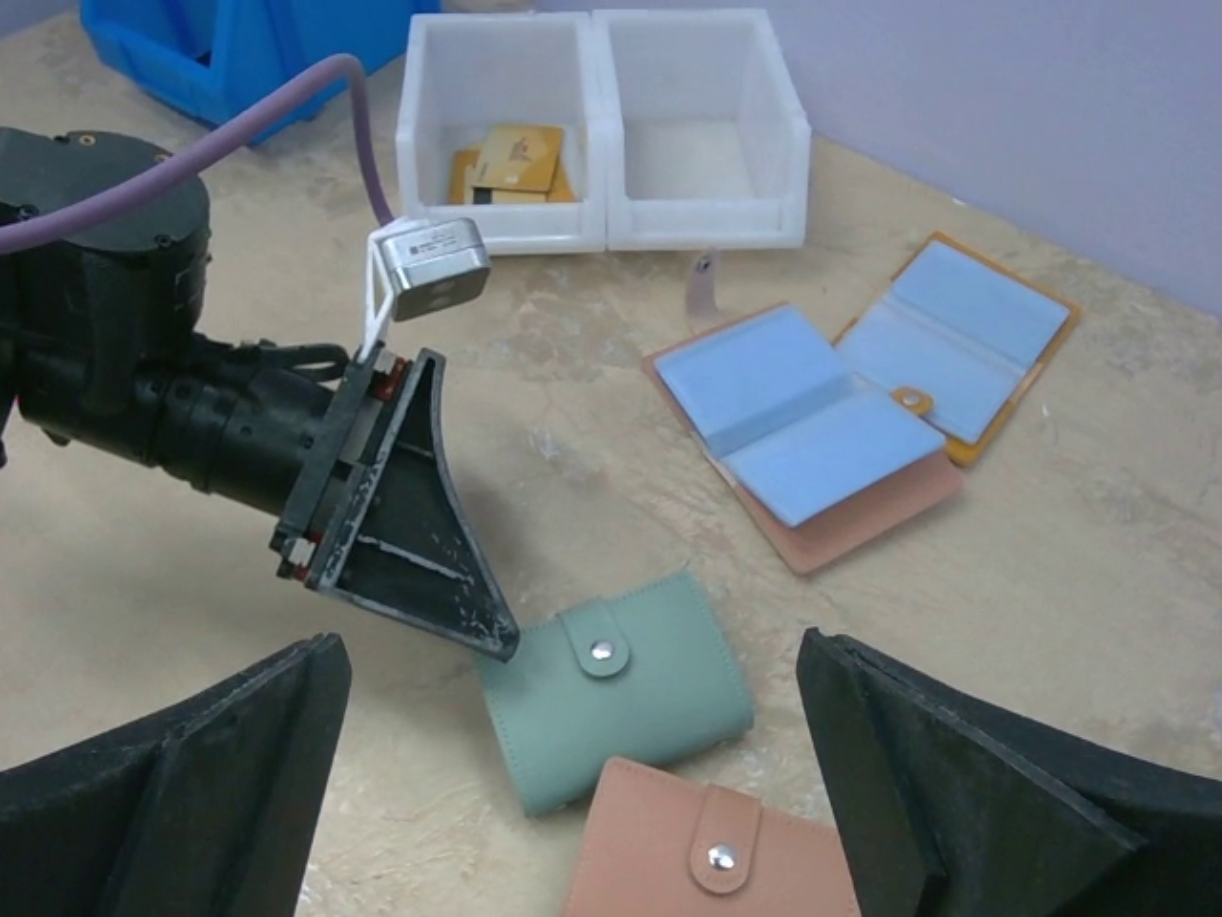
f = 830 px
Question: Starting from the salmon-pink wallet, which way in the image do you go to reach the teal card holder located at 619,686: up or down?
Answer: Up.

Question: Is the teal card holder located at 619,686 narrower than 0.1 m or not?
Answer: Yes.

